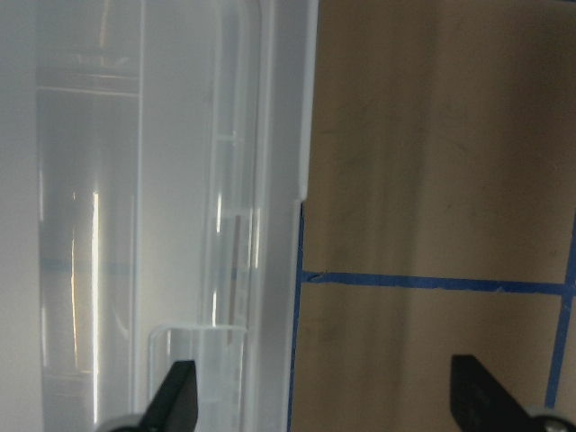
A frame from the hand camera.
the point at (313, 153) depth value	0.33 meters.
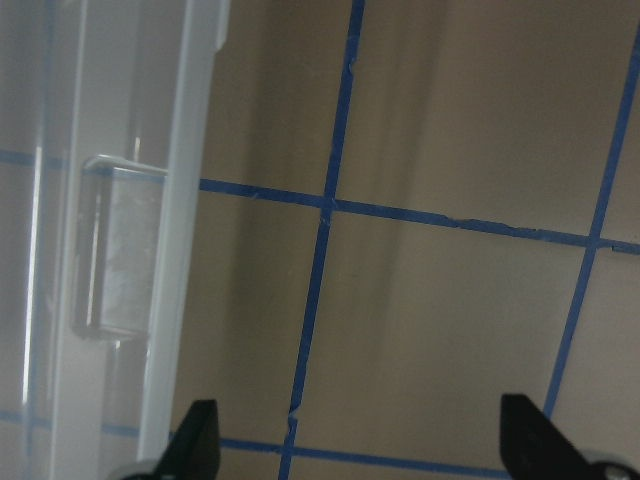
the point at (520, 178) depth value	0.40 meters.
